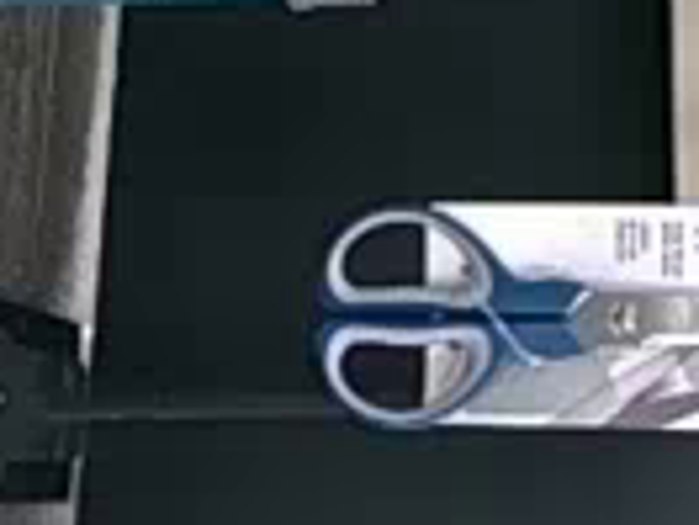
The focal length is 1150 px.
how far the surface at (574, 98) from the surface at (256, 34)
Options: 26.0 cm | 16.0 cm
=> 16.0 cm
Work out how far the surface at (373, 448) is from the camera's viewpoint.
Options: 87.0 cm | 34.5 cm | 21.7 cm | 54.8 cm
=> 54.8 cm
Can you tell how far the surface at (648, 501) is from the camera?
Options: 9.9 cm | 51.6 cm | 29.7 cm | 17.1 cm
=> 51.6 cm
Can you tell how far the surface at (256, 34) is from the camera?
Options: 29.0 cm | 57.1 cm | 40.7 cm
=> 57.1 cm
What's the length of the vector from the surface at (648, 501) to the surface at (601, 177)?
Options: 15.0 cm | 21.6 cm
=> 15.0 cm
Would the surface at (601, 177) be more than 20 cm from the camera in this shot?
Options: Yes | No
=> Yes
The surface at (288, 235) — depth?
Options: 200.6 cm | 56.1 cm | 106.1 cm
=> 56.1 cm
